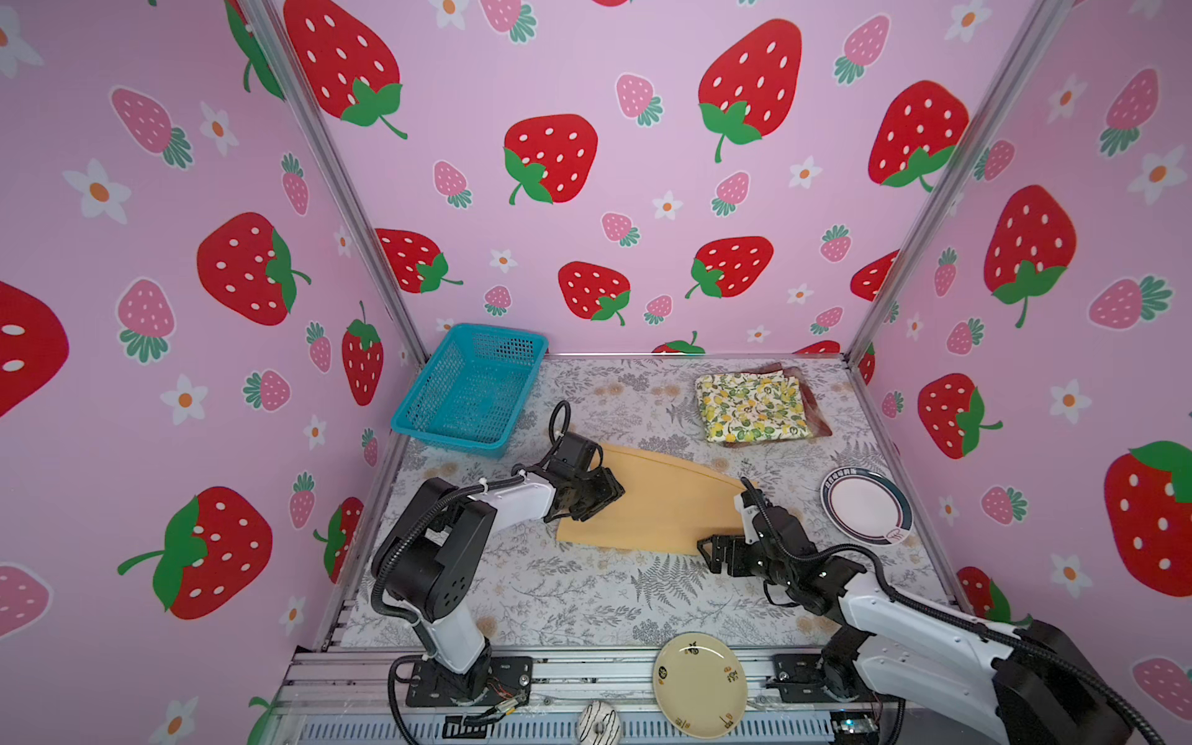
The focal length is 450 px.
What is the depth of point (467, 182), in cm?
91.7
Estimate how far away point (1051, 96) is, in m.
0.71
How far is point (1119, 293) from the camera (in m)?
0.60
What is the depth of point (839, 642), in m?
0.68
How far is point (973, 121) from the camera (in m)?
0.83
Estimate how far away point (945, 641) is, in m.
0.49
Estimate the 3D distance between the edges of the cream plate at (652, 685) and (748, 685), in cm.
15.7
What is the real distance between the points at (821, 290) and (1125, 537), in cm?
71.0
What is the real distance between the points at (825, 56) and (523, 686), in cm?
116.6
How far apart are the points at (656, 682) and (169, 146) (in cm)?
101.7
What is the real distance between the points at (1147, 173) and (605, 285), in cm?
87.9
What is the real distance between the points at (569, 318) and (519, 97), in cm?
49.1
